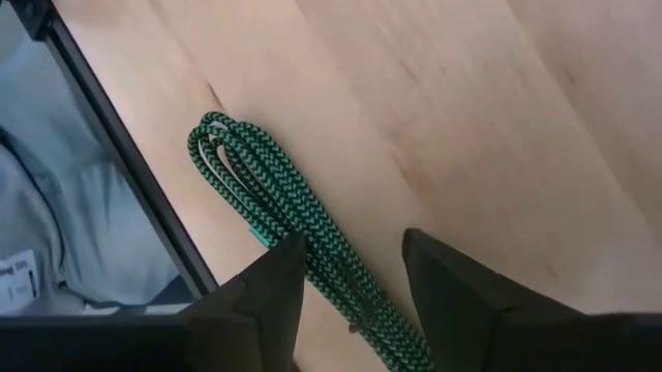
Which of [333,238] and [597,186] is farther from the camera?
[333,238]

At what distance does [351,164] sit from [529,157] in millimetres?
48

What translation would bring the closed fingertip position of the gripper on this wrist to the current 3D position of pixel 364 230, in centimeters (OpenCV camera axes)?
(0.1, -0.4, 0.1)

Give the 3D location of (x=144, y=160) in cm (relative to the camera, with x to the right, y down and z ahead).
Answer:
(-8.0, -1.2, 14.6)

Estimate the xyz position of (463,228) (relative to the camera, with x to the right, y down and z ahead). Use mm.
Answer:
(39, 12, 96)

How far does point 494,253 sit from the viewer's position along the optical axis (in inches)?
3.71

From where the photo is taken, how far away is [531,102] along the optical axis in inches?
3.17

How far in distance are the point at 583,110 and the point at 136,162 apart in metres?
0.160

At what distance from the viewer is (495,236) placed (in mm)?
93

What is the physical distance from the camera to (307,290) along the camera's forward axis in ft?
0.421

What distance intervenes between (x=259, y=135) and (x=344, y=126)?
0.096 feet

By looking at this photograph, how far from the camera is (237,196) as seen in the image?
11.7 cm

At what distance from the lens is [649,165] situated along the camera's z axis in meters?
0.075

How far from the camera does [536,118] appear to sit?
0.081m

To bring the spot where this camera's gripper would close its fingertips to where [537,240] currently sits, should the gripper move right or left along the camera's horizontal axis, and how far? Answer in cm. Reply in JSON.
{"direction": "right", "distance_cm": 4.5}

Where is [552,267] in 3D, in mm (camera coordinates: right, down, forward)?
(60, 21, 89)

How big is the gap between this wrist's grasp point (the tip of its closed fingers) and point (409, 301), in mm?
25

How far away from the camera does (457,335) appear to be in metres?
0.076

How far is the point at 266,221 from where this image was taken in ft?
0.377

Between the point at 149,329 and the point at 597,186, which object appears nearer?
the point at 149,329

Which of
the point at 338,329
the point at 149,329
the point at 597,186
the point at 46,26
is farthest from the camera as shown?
the point at 46,26

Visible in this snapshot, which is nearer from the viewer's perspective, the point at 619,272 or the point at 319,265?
the point at 619,272

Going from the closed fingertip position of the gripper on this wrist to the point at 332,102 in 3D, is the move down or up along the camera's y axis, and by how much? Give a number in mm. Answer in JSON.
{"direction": "up", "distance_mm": 44}

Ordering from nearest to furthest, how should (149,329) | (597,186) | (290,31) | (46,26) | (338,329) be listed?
(149,329), (597,186), (290,31), (338,329), (46,26)

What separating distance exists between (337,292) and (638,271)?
0.080 metres

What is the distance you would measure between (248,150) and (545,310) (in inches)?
3.54
